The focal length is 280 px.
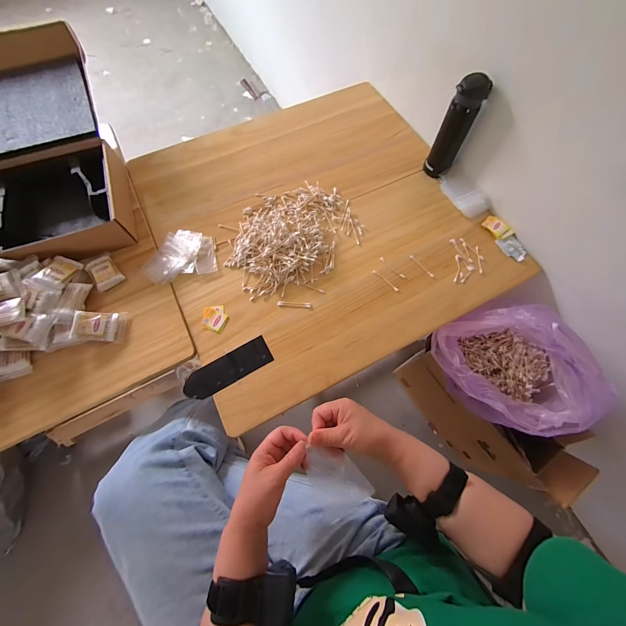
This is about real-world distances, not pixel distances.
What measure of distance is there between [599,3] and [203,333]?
2.758ft

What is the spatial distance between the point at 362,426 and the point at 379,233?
0.479m

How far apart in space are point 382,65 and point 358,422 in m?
1.076

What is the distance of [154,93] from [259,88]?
26.47 inches

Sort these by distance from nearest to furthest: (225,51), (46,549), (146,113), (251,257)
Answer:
(251,257) → (46,549) → (146,113) → (225,51)

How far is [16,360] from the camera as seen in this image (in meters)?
0.555

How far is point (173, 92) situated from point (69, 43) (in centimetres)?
129.5

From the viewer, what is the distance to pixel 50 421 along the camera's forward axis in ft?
1.757

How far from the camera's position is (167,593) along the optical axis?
357mm

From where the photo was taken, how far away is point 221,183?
0.737 metres

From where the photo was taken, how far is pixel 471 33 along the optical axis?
1.901ft

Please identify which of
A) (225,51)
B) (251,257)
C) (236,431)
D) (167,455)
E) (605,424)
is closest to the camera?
(167,455)

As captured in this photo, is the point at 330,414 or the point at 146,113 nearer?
the point at 330,414

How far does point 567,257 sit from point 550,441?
47.1 centimetres

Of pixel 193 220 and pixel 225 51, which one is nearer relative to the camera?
pixel 193 220

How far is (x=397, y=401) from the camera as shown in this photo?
1.077m

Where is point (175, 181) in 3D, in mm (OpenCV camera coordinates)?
(-369, -353, 742)

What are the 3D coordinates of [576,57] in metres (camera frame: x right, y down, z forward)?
(0.430, -0.418, 0.453)

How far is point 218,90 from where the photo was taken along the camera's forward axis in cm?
178.6

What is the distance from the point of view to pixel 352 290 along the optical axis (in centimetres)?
62.9

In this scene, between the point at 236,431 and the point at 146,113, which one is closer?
the point at 236,431

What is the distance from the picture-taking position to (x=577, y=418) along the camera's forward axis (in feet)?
1.802

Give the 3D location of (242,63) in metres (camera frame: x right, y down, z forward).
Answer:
(-0.485, -1.716, 1.904)
